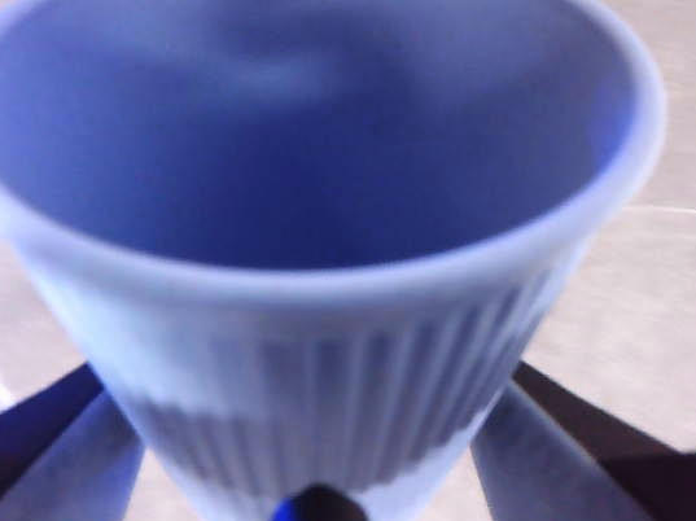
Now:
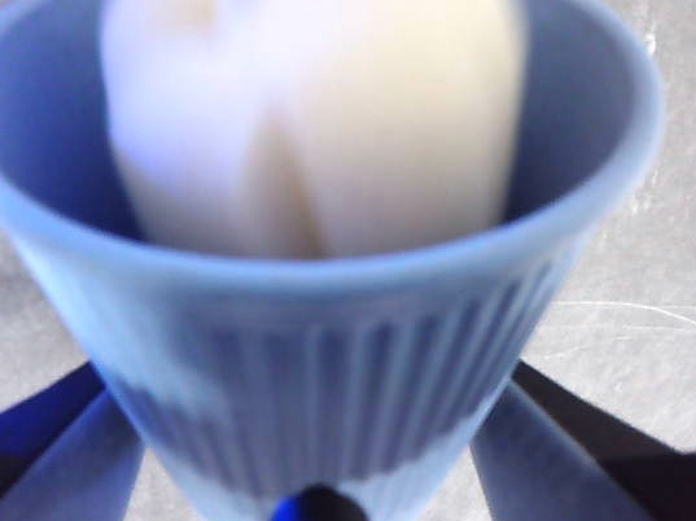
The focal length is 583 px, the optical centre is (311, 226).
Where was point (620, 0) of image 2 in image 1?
out of view
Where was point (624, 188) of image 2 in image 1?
hidden
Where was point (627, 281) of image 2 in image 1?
[659, 174]
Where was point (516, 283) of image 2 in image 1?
on the gripper
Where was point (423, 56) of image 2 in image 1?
out of view
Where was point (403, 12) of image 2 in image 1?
out of view
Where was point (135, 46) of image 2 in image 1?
out of view
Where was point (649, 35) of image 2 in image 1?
out of view
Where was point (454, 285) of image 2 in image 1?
on the gripper
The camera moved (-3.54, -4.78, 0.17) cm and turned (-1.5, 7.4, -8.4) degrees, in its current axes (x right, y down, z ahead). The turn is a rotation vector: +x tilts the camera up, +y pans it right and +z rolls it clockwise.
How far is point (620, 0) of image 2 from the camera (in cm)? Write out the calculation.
Match in image 1: out of view, so can't triangulate
Estimated depth ≈ 24.3 cm
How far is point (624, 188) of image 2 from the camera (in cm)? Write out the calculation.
Match in image 1: hidden, so can't triangulate
Estimated depth ≈ 31.4 cm
